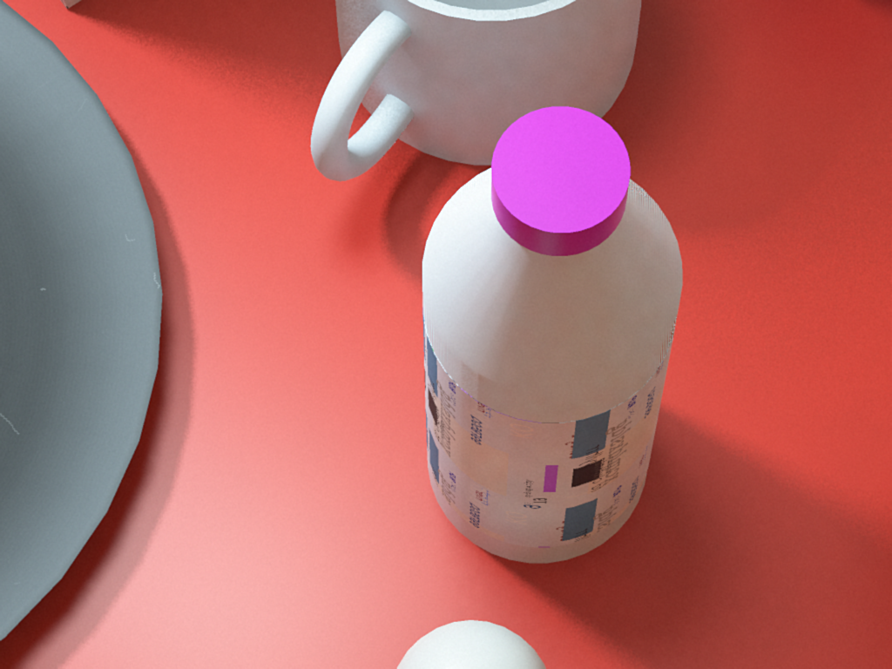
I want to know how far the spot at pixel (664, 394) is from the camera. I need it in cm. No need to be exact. Around 81 cm
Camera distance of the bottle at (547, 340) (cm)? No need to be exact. Around 66 cm
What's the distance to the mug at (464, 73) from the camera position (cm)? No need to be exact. Around 79 cm
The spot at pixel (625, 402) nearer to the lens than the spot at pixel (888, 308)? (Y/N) Y
